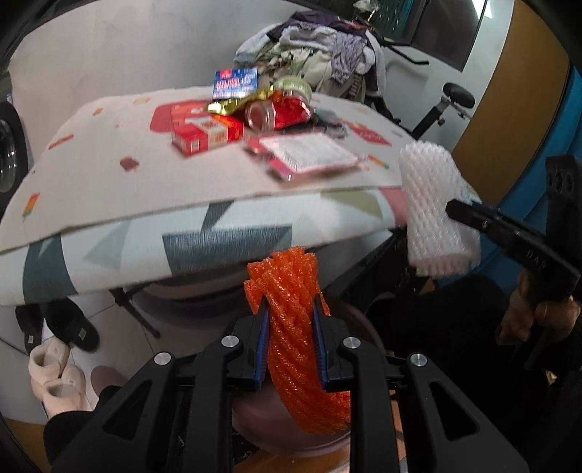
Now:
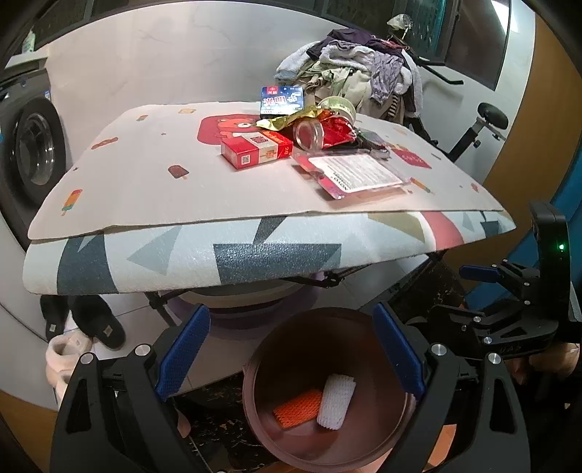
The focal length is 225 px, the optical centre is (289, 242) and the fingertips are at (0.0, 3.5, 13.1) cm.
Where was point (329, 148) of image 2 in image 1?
[282, 129]
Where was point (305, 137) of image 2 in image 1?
[257, 119]
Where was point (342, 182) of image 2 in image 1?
[293, 162]
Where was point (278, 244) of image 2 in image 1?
[227, 230]
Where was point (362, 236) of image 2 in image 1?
[314, 216]
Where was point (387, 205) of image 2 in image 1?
[341, 183]
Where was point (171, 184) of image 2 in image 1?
[122, 178]
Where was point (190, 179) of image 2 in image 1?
[140, 170]
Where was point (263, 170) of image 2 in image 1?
[213, 155]
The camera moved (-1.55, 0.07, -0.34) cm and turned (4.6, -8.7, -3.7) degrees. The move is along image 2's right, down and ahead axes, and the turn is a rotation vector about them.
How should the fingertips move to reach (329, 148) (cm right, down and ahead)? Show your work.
Match in image 1: (282, 129)
Lens distortion: small
With the camera's turn undone = (282, 129) rotated by (-4.6, 8.7, 3.7) degrees = (323, 151)
Parallax in x = 323 - 329 = -6 px, too small to triangulate
Depth by eye ≈ 32.1 cm
Right of the camera ≈ 6.2 cm
Down from the camera ≈ -14.4 cm
From the fingertips = (right, down, depth) - fingertips = (6.2, -14.4, 32.1) - (0.0, 3.5, 13.1) = (6.2, -17.9, 19.0) cm
If I closed now, would that point be between the fingertips? no
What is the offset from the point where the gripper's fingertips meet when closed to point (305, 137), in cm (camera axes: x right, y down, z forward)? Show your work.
Match in image 1: (257, 119)
Lens distortion: too large to triangulate
Depth by eye ≈ 31.5 cm
Right of the camera ≈ 2.5 cm
Down from the camera ≈ -15.9 cm
From the fingertips = (right, down, depth) - fingertips = (2.5, -15.9, 31.5) - (0.0, 3.5, 13.1) = (2.5, -19.4, 18.4) cm
If I closed now, would that point be between the fingertips? no
